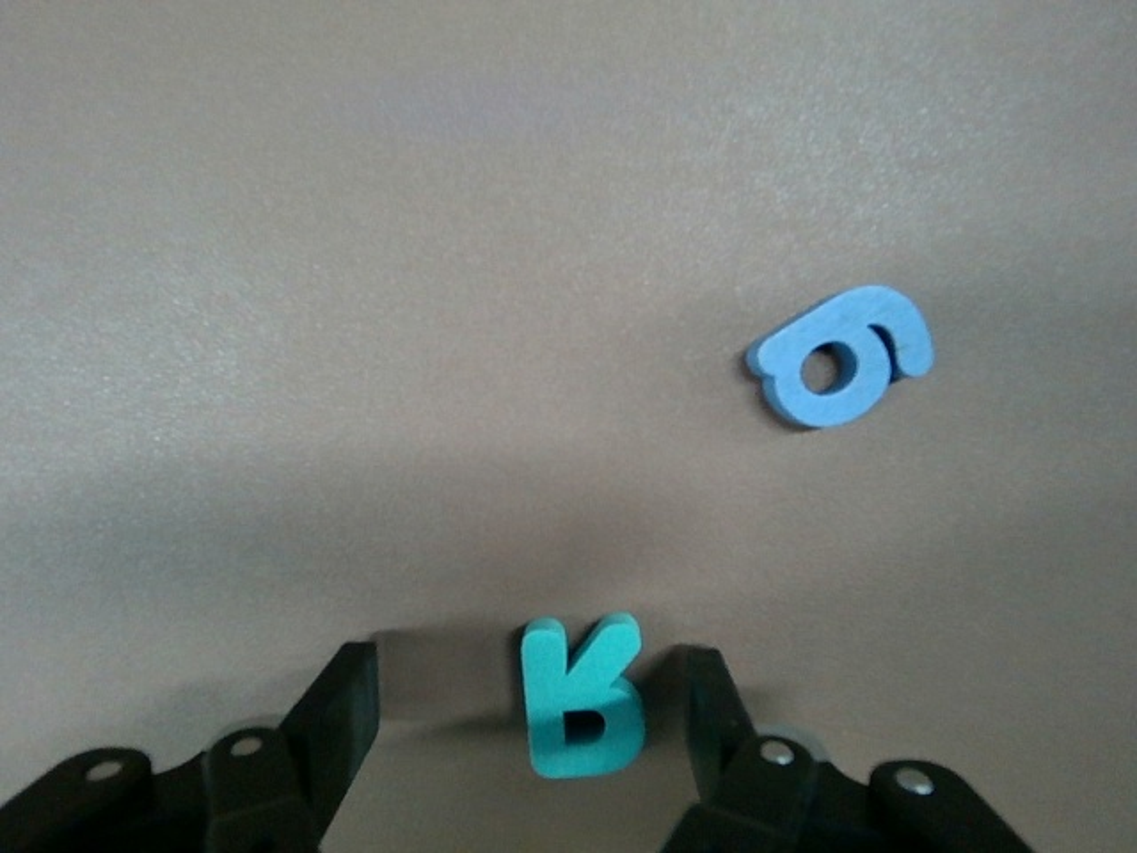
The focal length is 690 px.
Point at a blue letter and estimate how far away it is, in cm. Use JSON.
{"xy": [587, 688], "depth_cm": 14.4}
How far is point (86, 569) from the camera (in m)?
0.152
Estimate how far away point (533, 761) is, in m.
0.147
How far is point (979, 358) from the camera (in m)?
0.143
